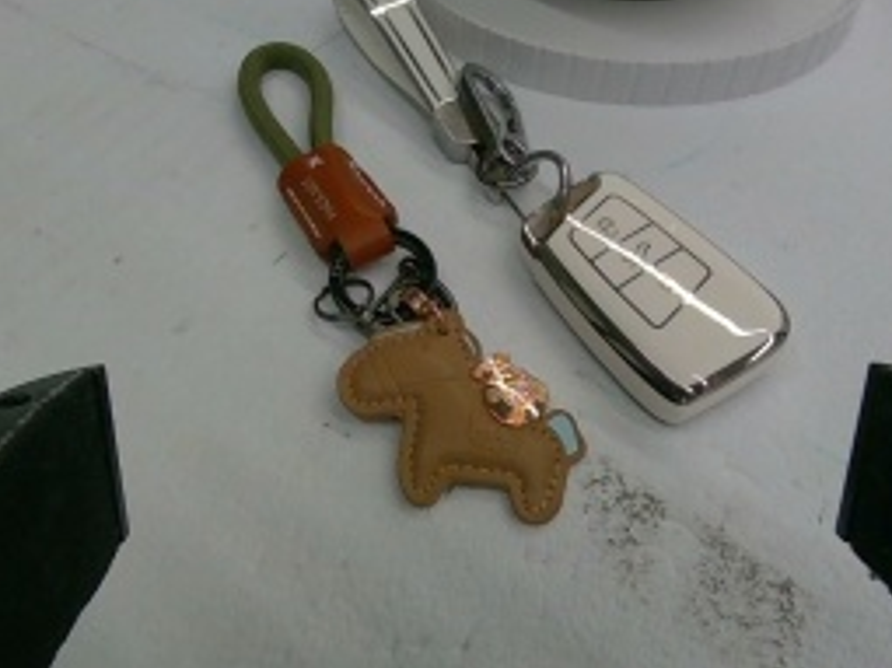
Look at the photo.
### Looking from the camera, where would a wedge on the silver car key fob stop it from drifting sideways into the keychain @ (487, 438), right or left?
left

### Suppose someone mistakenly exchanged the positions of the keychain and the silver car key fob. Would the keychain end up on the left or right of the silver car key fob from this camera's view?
right

